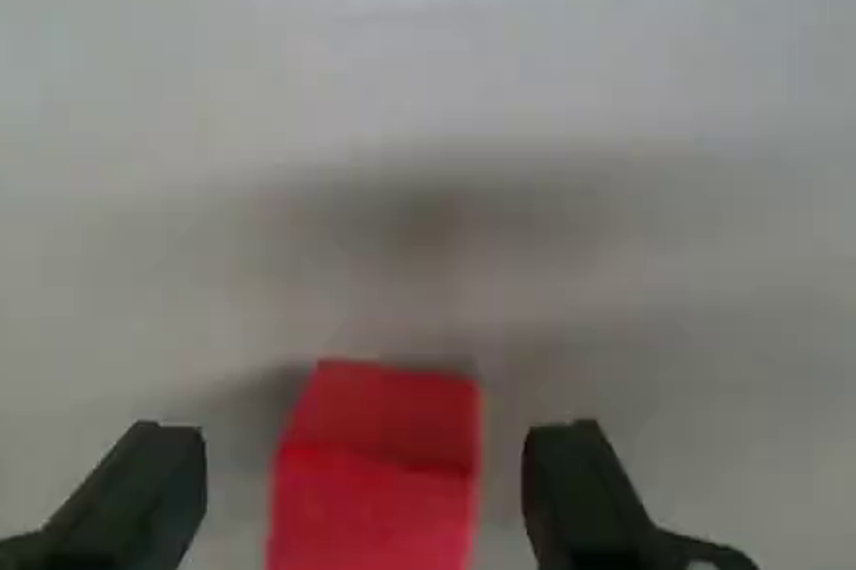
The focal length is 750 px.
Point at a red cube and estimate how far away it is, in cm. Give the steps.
Pixel: (372, 499)
Edges: (272, 485), (477, 511)
Size in pixels = √((477 - 272)² + (511 - 485)²) = 207 px
Actual size ≈ 4.6 cm
Depth = focal length × actual size / size in pixels = 750 × 4.6 / 207 = 16.7 cm
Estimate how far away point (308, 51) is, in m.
0.206
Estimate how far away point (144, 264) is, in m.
0.219
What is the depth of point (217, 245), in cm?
21.7
